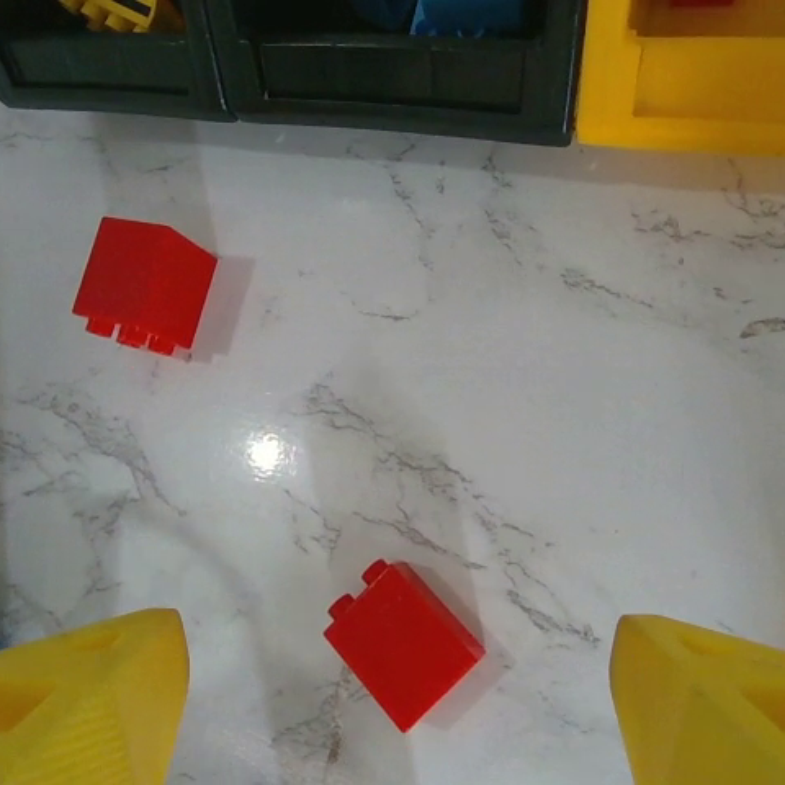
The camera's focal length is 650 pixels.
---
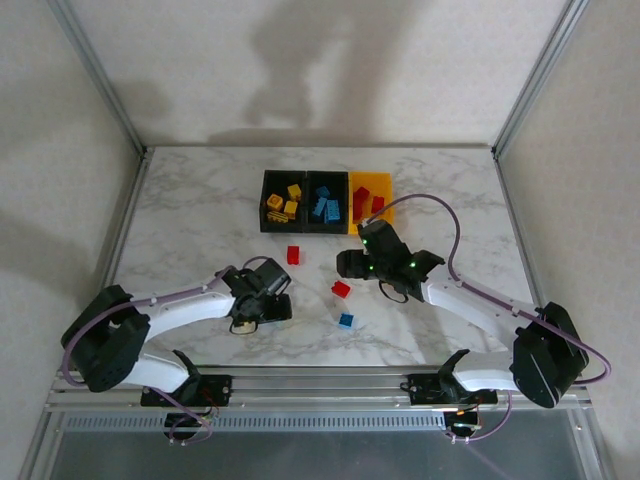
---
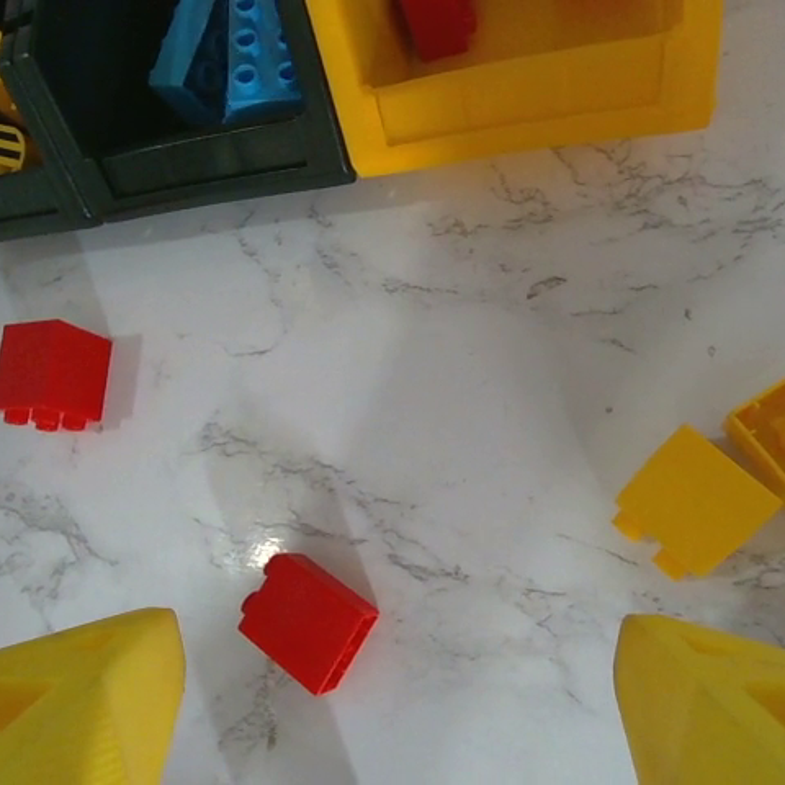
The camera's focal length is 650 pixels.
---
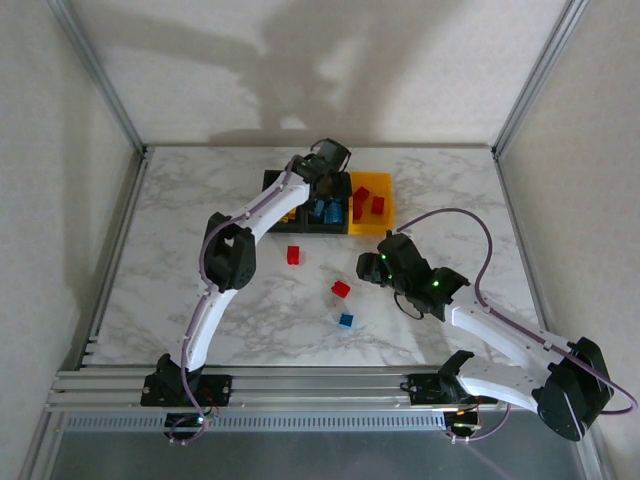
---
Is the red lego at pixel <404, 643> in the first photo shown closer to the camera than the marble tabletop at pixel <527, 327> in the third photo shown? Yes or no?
yes
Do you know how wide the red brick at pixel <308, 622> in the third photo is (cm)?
about 4.1 centimeters
